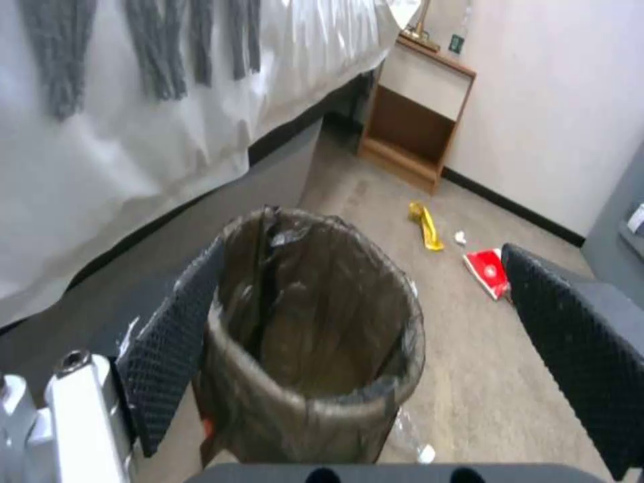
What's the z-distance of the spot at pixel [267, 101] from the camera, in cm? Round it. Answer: Around 53 centimetres
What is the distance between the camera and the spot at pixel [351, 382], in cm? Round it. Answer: Around 49 centimetres
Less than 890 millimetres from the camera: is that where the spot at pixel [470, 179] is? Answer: No
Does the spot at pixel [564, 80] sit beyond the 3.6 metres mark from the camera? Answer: No
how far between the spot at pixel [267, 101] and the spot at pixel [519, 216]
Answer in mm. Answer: Around 1637 millimetres
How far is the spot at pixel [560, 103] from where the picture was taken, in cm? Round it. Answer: Around 150 centimetres
